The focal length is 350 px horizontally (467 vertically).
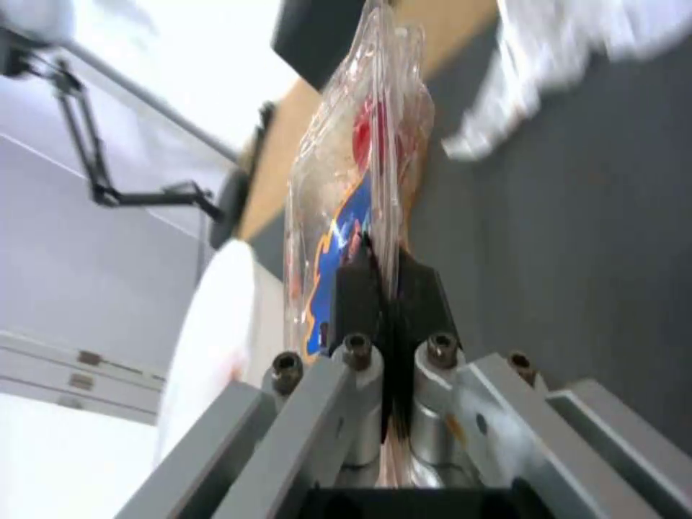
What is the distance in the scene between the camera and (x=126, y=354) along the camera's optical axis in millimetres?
952

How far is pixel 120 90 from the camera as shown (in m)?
0.806

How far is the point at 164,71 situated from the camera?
77.8 cm

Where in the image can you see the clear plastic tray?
(347, 181)

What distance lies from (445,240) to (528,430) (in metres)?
0.186

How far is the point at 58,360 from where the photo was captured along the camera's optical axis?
84.9 centimetres

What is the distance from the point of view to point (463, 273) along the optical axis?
0.225 meters

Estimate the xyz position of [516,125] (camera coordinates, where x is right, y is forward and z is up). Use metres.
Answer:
(0.110, 0.225, 0.064)

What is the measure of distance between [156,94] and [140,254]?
431 millimetres

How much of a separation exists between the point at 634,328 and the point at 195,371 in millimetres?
402

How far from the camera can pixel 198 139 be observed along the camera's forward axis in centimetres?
89.1

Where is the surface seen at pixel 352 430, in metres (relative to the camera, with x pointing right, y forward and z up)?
(0.001, 0.085, -0.031)

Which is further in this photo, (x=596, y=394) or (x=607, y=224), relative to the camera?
(x=607, y=224)

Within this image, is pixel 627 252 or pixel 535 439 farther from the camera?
pixel 627 252

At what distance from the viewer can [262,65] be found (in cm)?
72.0

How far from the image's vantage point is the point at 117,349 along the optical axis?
0.942 m

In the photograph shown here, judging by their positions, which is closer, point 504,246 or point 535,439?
point 535,439

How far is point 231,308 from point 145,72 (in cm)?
62.6
